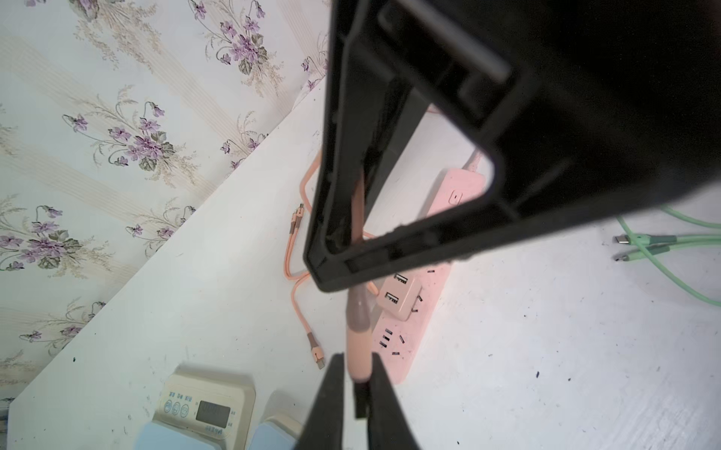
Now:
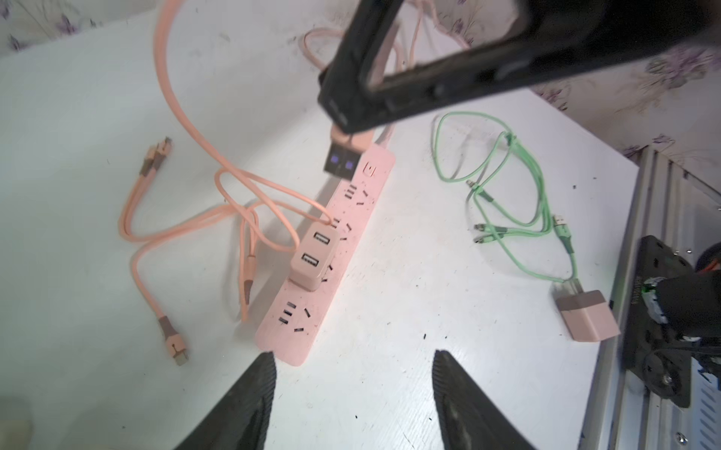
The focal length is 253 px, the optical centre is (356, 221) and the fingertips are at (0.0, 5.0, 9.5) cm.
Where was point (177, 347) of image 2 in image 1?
[318, 356]
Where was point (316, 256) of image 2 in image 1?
[396, 294]
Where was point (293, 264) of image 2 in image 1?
[378, 301]
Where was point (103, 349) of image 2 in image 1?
[282, 351]
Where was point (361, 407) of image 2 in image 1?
[462, 434]
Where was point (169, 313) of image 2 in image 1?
[313, 330]
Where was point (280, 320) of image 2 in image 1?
[381, 344]
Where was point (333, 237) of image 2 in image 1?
[414, 273]
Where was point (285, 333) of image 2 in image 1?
[385, 355]
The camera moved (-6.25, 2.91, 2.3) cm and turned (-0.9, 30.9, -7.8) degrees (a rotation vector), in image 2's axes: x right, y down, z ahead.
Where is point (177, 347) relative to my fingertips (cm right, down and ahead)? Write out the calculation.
Same point in image 1: (318, 356)
Lens distortion: small
Corrected for the turn = (318, 356) rotated by (0.9, -30.9, 7.8) degrees = (123, 372)
Parallax in x = 123 − 177 = -54 px
Pixels from centre = 123 − 356 = -233 px
Depth = (focal length × move right − pixels from centre × move ahead) / parallax = (253 × (-6.25) − (-233) × 2.3) / (-54) = (-1581.25 − (-535.9)) / (-54) = -1045.35 / (-54) = 19.4 cm
Right of the camera ≈ -13.8 cm
Down from the camera ≈ 9.0 cm
From the fingertips = (right, down, depth) − fingertips = (-13.8, 9.0, 19.4) − (0.0, 5.0, 9.5) = (-13.8, 4.0, 9.9) cm
Would the fingertips close on that exact spot? no
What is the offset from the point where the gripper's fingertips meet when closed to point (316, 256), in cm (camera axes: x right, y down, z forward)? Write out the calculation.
Same point in image 1: (396, 294)
Lens distortion: small
Corrected for the turn = (396, 294) rotated by (0.9, -30.9, 7.8) degrees = (243, 290)
Parallax in x = 243 − 316 = -73 px
Pixels from centre = 243 − 356 = -113 px
Depth = (focal length × move right − pixels from centre × move ahead) / parallax = (253 × (-6.25) − (-113) × 2.3) / (-73) = (-1581.25 − (-259.9)) / (-73) = -1321.35 / (-73) = 18.1 cm
Right of the camera ≈ -2.9 cm
Down from the camera ≈ 2.3 cm
From the fingertips = (right, down, depth) − fingertips = (-2.9, 2.3, 18.1) − (0.0, 5.0, 9.5) = (-2.9, -2.7, 8.6) cm
Would the fingertips close on that exact spot? no
